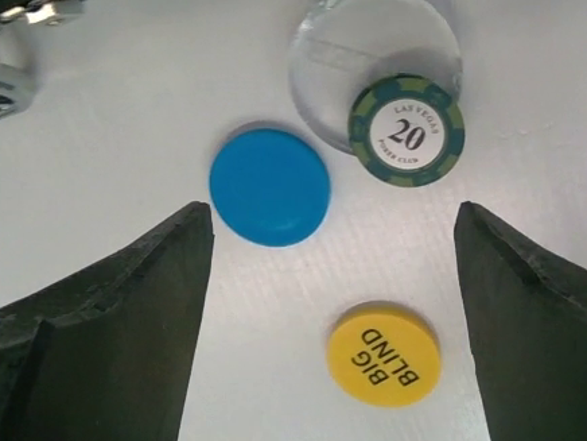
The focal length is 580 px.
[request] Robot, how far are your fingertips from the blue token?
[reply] around 87 mm
